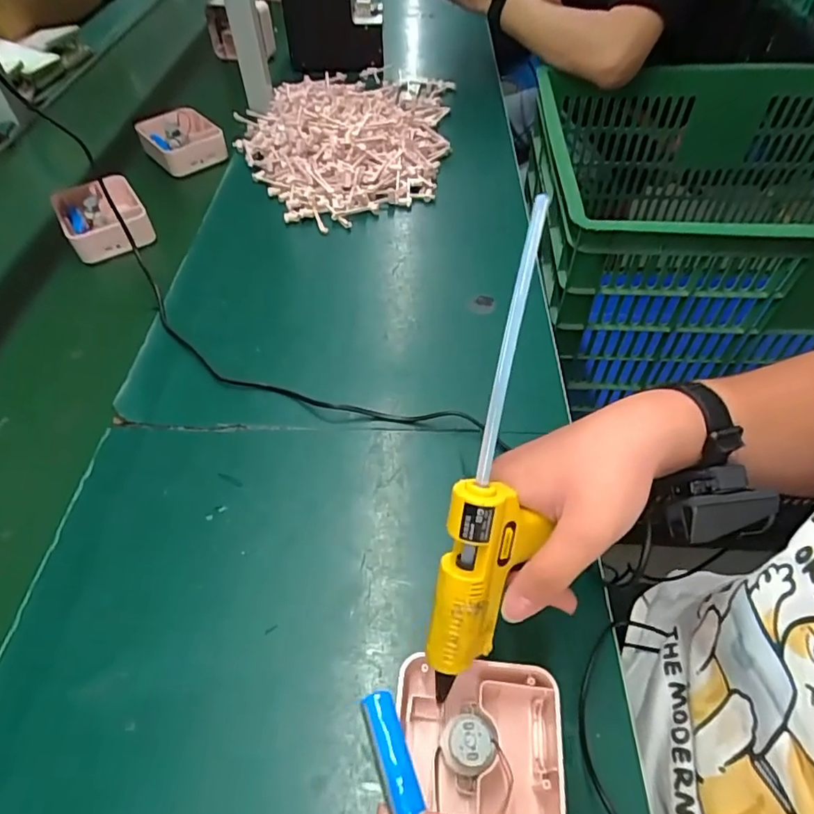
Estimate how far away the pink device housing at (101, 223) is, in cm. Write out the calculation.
Edges: (63, 233), (143, 204)
True size ≈ 11.3 cm
Apparent size = √((143 - 63)² + (233 - 204)²) = 85 px
Focal length ≈ 530 px
Depth = focal length · true size / apparent size = 530 · 11.3 / 85 = 70.5 cm
